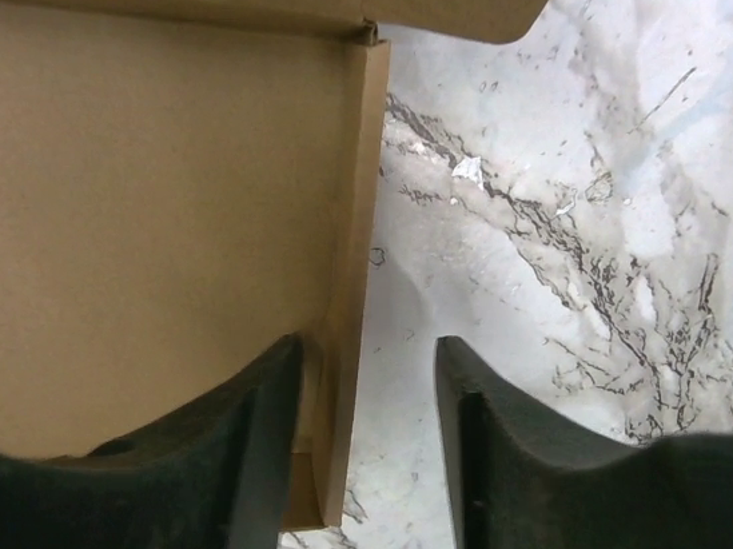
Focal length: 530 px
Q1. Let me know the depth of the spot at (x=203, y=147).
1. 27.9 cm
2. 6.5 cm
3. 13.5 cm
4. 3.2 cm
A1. 3

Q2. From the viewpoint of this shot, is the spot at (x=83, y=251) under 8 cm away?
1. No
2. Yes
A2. 1

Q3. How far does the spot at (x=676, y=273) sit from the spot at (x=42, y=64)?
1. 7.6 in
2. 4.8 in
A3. 1

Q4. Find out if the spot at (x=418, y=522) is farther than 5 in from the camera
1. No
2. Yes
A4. 2

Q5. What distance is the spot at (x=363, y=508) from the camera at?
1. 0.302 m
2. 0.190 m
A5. 2

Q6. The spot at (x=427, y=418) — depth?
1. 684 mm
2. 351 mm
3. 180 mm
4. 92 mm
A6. 3

